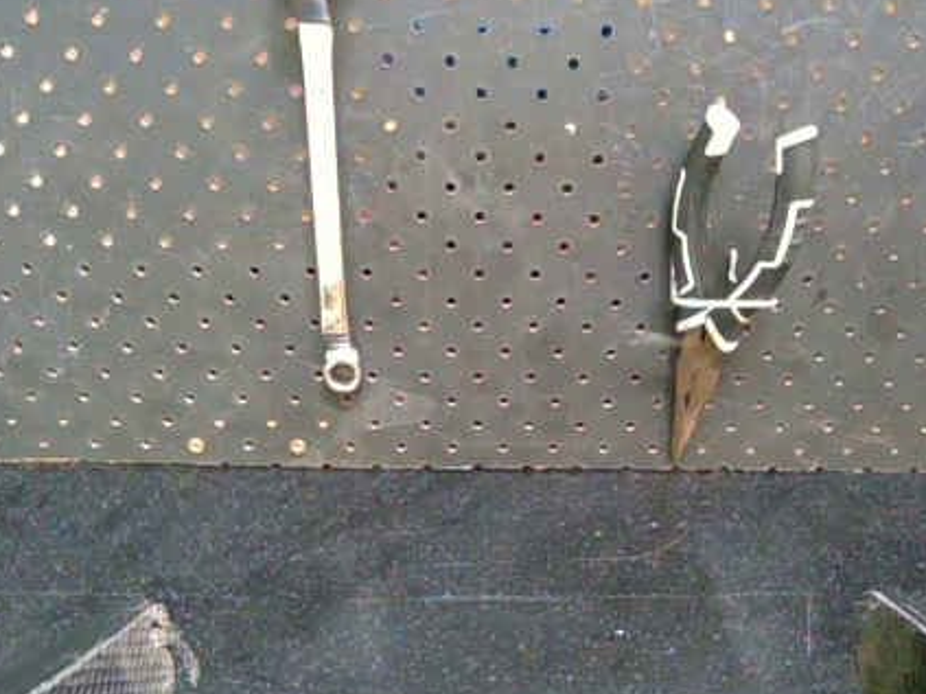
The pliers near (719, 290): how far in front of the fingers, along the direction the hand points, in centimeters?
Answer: about 25.6 cm
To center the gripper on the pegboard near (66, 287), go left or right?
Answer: left
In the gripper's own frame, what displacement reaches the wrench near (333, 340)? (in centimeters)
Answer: 9.4 cm left; 6.2 cm down; 23.8 cm forward
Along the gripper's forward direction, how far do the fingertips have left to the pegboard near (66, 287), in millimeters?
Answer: about 233 mm
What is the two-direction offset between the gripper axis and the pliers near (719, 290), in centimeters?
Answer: 8.9 cm right; 3.9 cm down
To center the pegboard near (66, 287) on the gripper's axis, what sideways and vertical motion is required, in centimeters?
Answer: 21.9 cm left; 3.6 cm down
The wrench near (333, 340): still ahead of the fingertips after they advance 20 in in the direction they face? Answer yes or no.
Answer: no
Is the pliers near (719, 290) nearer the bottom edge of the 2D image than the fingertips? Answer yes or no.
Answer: no
